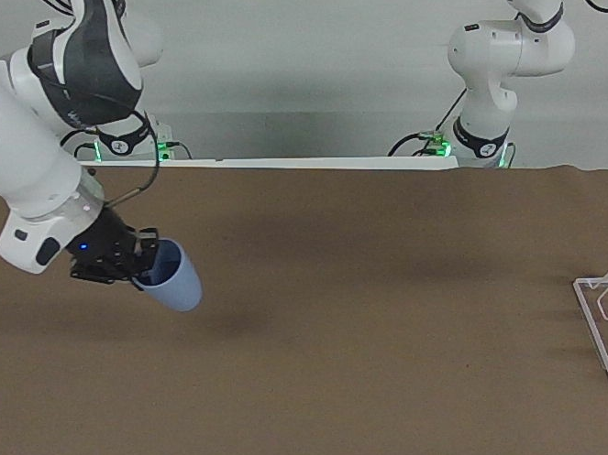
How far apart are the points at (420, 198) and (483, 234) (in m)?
0.156
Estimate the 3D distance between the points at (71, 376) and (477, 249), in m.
0.786
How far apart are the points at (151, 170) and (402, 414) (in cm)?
73.8
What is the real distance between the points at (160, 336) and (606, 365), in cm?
77.4
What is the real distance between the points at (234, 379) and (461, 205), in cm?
60.3
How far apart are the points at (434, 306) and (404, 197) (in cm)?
27.9
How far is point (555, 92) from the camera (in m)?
1.855
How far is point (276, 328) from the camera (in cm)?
100.9
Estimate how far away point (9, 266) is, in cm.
107.2
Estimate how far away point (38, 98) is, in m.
0.576
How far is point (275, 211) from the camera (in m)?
1.169
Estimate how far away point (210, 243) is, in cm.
112.3
